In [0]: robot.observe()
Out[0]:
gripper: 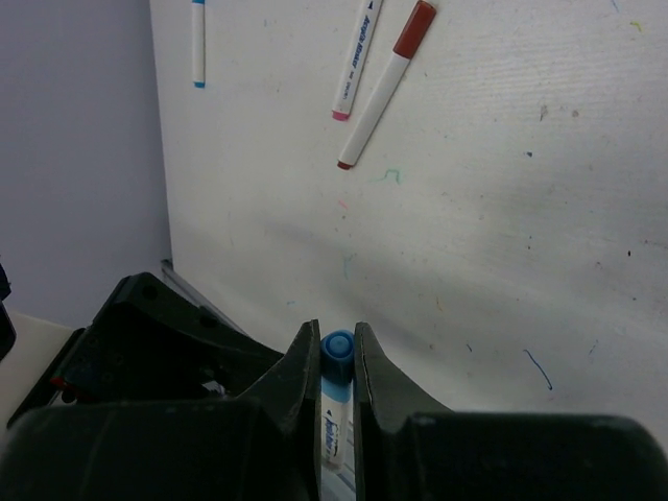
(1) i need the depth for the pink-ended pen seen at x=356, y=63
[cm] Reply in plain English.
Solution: Around 28.5 centimetres.
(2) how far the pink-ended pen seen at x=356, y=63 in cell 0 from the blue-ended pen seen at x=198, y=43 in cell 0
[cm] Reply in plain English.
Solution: That's roughly 30.0 centimetres.
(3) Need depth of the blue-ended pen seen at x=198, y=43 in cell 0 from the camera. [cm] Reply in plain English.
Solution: Close to 48.9 centimetres.
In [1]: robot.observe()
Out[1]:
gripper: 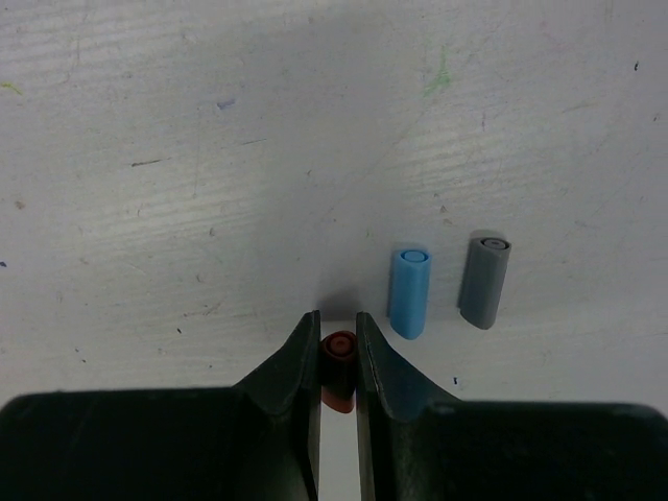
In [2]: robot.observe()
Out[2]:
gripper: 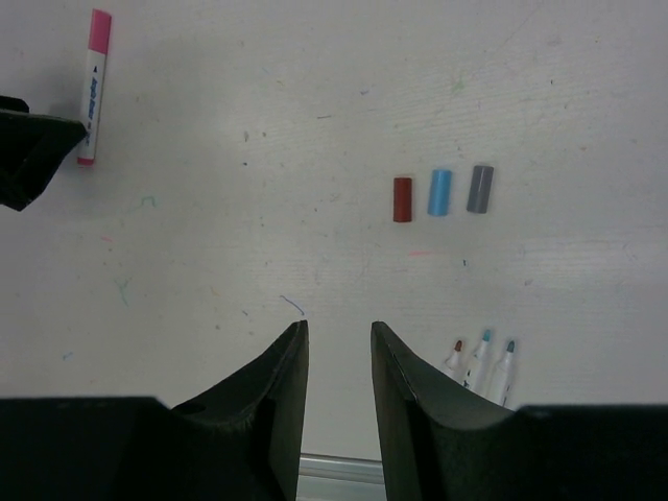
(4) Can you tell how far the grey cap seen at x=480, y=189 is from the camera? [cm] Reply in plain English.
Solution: Around 26.3 centimetres.
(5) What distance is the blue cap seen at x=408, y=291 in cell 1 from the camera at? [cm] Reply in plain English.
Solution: 13.9 centimetres, roughly.
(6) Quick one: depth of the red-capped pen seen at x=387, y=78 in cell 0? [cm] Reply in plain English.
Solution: It's roughly 26.3 centimetres from the lens.
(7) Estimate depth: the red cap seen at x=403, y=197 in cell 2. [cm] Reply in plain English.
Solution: It's about 27.9 centimetres away.
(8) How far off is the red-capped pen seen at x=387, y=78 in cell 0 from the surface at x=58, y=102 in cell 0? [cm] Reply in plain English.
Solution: It's about 58.4 centimetres.
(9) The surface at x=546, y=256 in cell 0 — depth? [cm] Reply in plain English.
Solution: The surface at x=546, y=256 in cell 0 sits about 21.0 centimetres away.
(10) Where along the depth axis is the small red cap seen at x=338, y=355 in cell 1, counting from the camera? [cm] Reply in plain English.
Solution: It's roughly 12.8 centimetres from the lens.
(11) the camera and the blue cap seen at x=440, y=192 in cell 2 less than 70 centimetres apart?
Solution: yes
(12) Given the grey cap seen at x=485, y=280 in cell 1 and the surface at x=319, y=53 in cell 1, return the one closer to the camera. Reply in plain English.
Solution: Closer: the surface at x=319, y=53 in cell 1
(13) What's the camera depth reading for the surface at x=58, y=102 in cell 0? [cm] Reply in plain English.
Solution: That's 61.0 centimetres.
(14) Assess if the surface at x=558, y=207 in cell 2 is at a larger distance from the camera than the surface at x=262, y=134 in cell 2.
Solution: no
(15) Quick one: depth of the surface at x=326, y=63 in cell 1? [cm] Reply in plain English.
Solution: 11.5 centimetres.
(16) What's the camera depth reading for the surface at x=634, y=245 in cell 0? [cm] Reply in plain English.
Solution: Close to 17.8 centimetres.
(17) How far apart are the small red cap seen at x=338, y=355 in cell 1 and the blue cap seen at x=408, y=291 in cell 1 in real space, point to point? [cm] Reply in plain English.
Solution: Best guess: 3.2 centimetres.
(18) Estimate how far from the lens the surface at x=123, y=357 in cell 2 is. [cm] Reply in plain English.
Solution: It's roughly 38.9 centimetres from the lens.
